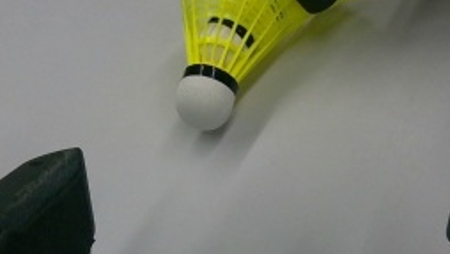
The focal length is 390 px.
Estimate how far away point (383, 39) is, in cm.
21.5
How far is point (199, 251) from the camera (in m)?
0.155
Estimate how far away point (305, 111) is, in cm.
19.2
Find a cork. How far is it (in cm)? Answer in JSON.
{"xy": [206, 102], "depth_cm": 17.5}
